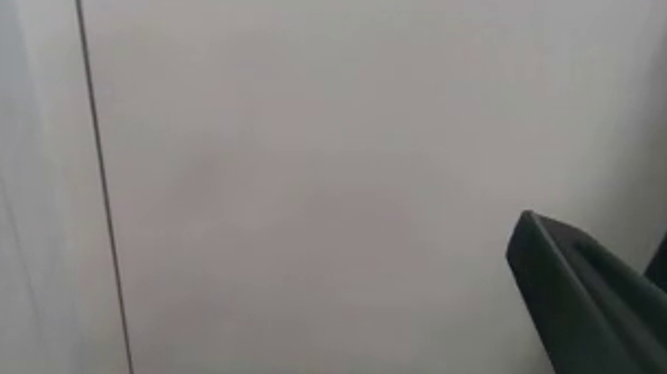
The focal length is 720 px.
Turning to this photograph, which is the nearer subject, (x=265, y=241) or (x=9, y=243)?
(x=9, y=243)

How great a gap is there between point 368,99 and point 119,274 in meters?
0.26

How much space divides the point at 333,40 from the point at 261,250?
0.619 feet

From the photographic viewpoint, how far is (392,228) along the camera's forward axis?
59.3 centimetres

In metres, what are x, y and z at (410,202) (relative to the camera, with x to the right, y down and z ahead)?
(0.057, 0.013, 0.579)

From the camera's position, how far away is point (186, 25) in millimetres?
465

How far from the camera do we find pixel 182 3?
0.46 m

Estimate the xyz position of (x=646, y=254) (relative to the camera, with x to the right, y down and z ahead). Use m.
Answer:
(0.256, 0.059, 0.645)

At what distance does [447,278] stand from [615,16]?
23.9 cm

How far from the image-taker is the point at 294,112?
20.30 inches

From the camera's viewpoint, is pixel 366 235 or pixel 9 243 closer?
pixel 9 243

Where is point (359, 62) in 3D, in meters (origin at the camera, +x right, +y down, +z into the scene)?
(0.015, -0.082, 0.500)

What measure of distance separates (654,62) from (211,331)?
0.41 meters

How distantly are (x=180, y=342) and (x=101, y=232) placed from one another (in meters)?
0.15

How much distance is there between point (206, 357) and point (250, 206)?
0.19 metres

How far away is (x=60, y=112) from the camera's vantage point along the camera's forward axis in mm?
489

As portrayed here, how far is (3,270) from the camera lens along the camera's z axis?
37.7cm

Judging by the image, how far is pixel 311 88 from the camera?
0.51m

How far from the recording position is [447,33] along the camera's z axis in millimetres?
497

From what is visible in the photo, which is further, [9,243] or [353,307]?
[353,307]

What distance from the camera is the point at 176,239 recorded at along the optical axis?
1.879 feet
